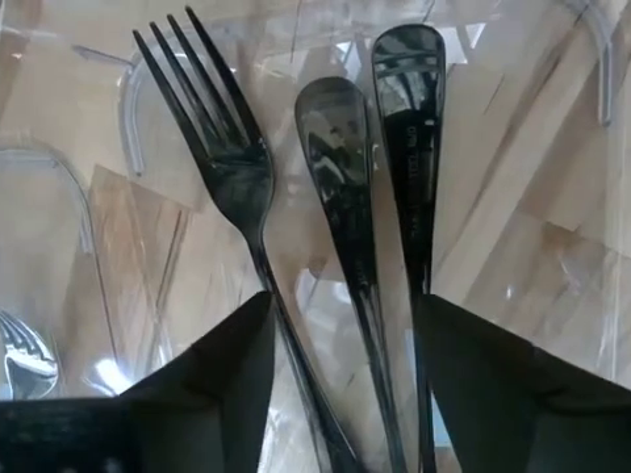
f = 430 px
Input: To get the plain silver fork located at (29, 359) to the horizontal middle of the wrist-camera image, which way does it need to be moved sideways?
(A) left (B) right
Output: (B) right
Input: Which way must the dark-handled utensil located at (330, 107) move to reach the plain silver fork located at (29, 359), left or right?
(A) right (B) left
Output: (B) left
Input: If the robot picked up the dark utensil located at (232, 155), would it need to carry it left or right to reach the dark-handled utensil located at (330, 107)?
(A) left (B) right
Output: (B) right
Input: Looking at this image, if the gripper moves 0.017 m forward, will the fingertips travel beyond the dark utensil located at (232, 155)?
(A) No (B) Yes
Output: (A) No
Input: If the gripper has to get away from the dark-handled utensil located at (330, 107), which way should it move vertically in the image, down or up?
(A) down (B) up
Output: (A) down
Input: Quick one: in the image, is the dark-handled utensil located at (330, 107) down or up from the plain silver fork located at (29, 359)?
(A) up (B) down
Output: (A) up
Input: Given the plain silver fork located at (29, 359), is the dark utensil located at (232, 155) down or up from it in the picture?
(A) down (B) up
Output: (B) up
